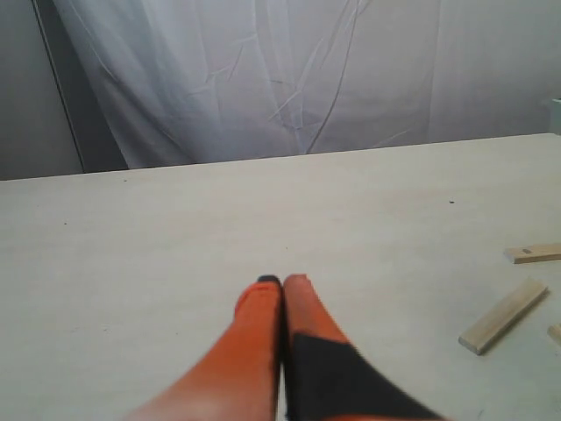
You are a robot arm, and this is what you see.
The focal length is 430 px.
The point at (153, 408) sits 6.1 centimeters from the camera.
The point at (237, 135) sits 84.3 centimeters from the camera.
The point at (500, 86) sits 83.3 centimeters from the camera.
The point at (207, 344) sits 36.2 centimeters from the camera.
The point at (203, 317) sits 38.9 centimeters from the camera.
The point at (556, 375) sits 31.8 centimeters from the camera.
